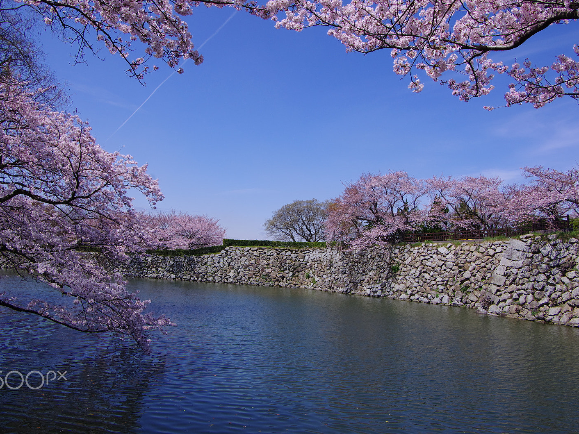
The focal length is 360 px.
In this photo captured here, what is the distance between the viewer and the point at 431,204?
73.6ft

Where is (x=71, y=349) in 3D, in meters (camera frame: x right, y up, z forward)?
(-4.79, -2.91, 7.92)

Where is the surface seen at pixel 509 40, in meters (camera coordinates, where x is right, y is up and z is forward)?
(2.69, 2.15, 4.34)

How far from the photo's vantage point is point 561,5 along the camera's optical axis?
377 centimetres

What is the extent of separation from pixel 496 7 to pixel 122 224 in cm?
728

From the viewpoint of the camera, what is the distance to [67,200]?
6.12 meters

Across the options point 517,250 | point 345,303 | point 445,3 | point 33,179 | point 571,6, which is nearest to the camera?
point 571,6

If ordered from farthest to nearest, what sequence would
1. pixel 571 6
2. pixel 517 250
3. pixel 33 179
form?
pixel 517 250 > pixel 33 179 > pixel 571 6

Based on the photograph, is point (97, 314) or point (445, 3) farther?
point (97, 314)

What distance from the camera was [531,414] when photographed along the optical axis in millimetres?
5231

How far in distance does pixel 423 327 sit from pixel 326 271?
572 inches

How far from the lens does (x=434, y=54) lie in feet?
15.0

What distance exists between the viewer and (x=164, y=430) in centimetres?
458

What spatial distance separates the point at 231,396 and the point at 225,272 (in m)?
24.6

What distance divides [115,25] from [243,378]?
586 cm

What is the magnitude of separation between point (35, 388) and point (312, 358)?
5024 millimetres

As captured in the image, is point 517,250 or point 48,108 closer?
point 48,108

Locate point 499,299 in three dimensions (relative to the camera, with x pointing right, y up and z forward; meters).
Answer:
(8.85, -3.47, 14.96)

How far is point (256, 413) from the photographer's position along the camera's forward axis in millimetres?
5114

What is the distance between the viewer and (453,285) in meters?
17.9

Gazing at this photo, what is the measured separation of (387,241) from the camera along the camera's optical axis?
22777mm

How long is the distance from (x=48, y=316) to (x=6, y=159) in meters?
2.89

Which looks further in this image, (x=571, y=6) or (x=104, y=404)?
(x=104, y=404)
